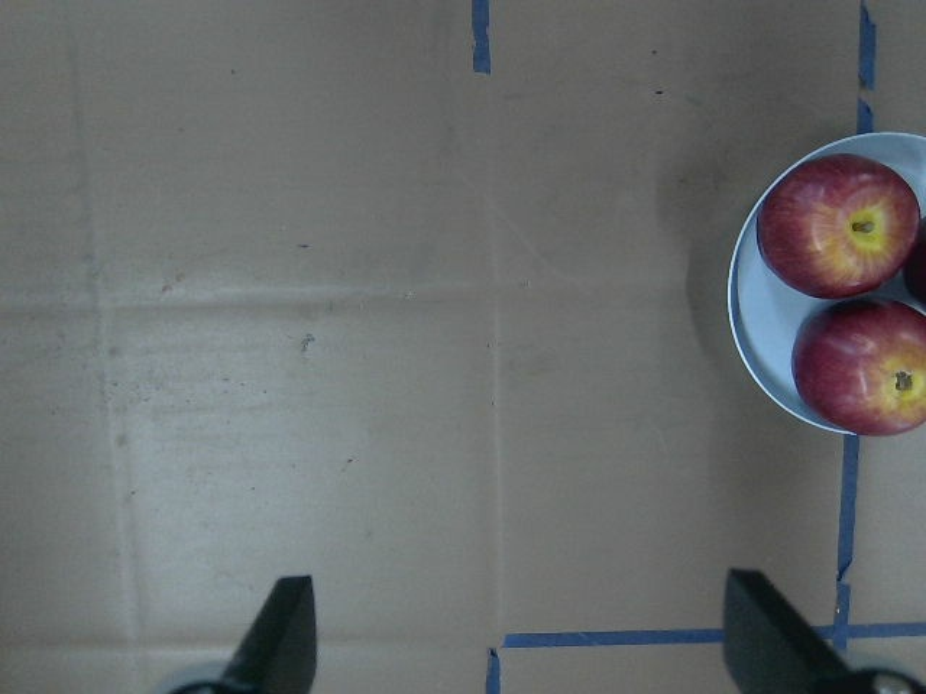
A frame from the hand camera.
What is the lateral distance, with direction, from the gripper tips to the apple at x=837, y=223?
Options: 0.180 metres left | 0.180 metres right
0.180 metres right
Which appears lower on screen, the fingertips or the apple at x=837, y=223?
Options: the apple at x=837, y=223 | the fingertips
the fingertips
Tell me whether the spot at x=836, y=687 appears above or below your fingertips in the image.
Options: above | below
below
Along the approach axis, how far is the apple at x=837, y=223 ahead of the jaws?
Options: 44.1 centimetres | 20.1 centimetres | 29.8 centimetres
20.1 centimetres
